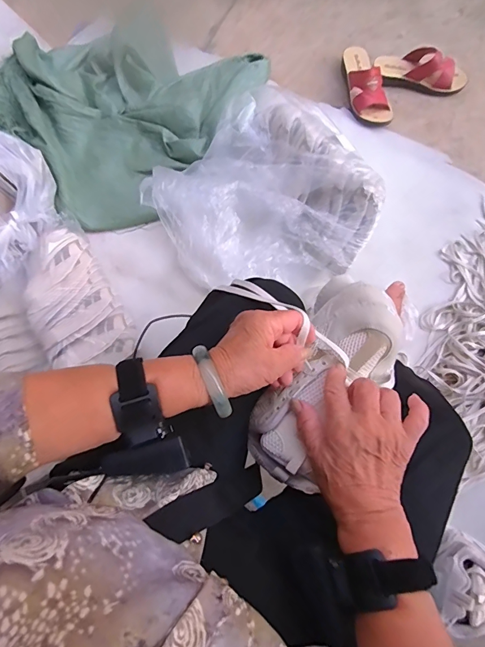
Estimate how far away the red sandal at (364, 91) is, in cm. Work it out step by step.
Edge pixels: (352, 46), (375, 124)
Physical size ≈ 20.6 cm
Apparent size = √((375 − 352)² + (124 − 46)²) = 81 px
Focal length ≈ 380 px
Depth = focal length × physical size / apparent size = 380 × 20.6 / 81 = 96.6 cm
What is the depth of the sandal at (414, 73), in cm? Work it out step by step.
Edge pixels: (374, 60), (467, 81)
Physical size ≈ 24.0 cm
Apparent size = √((467 − 374)² + (81 − 60)²) = 95 px
Depth = focal length × physical size / apparent size = 380 × 24.0 / 95 = 96.0 cm
